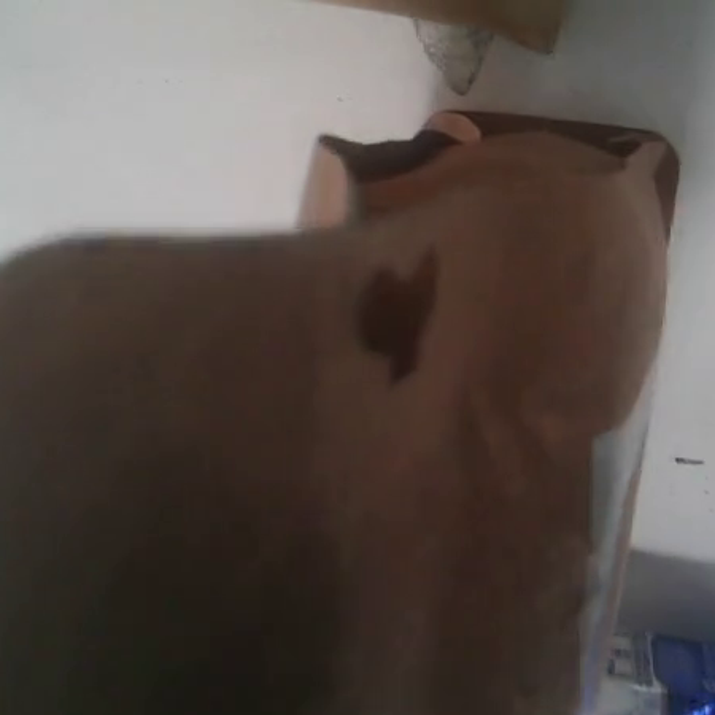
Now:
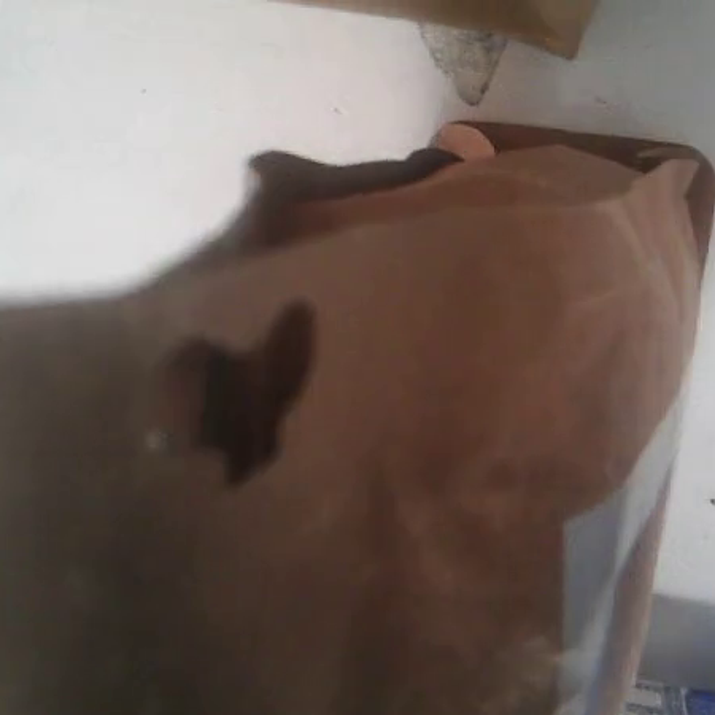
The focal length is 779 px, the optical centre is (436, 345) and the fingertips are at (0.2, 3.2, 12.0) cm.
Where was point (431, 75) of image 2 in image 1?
[425, 68]
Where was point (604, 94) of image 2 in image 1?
[579, 85]
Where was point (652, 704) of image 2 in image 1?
[620, 647]
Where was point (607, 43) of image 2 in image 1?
[581, 39]
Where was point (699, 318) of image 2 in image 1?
[666, 289]
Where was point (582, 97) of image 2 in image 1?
[559, 88]
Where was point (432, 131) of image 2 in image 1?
[425, 118]
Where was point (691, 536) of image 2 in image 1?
[660, 492]
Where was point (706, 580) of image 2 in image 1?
[671, 534]
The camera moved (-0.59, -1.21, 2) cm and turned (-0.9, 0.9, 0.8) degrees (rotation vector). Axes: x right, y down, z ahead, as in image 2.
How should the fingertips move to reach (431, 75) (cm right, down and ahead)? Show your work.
Match in image 1: (425, 68)
Lens distortion: small
Without the rotation = (425, 68) rotated by (0.9, -0.9, -0.8) degrees = (409, 54)
Shift in x = 409 - 431 = -22 px
Pixels from centre = 409 - 436 = -27 px
Depth = (focal length × move right - pixels from centre × move ahead) / shift = (779 × (-0.59) - (-27) × 2) / (-22) = (-459.61 - (-54)) / (-22) = -405.61 / (-22) = 18.4 cm
Right of the camera = (x - centre x) × depth / focal length = (431 - 436) × 18.4 / 779 = -0.1 cm
Down from the camera = (y - centre y) × depth / focal length = (75 - 345) × 18.4 / 779 = -6.4 cm
Offset = (right, down, depth) - fingertips = (-0.1, -6.4, 18.4) - (0.2, 3.2, 12.0) = (-0.3, -9.6, 6.4) cm
Would closing now pinch that exact spot? no
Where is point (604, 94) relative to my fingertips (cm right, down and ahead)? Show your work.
Match in image 1: (579, 85)
Lens distortion: small
Without the rotation = (579, 85) rotated by (0.9, -0.9, -0.8) degrees = (563, 70)
Shift in x = 563 - 604 = -41 px
Pixels from centre = 563 - 436 = 127 px
Depth = (focal length × move right - pixels from centre × move ahead) / shift = (779 × (-0.59) - 127 × 2) / (-41) = (-459.61 - 254) / (-41) = -713.61 / (-41) = 17.4 cm
Right of the camera = (x - centre x) × depth / focal length = (604 - 436) × 17.4 / 779 = 3.8 cm
Down from the camera = (y - centre y) × depth / focal length = (94 - 345) × 17.4 / 779 = -5.6 cm
Offset = (right, down, depth) - fingertips = (3.8, -5.6, 17.4) - (0.2, 3.2, 12.0) = (3.6, -8.8, 5.4) cm
Would closing now pinch that exact spot? no
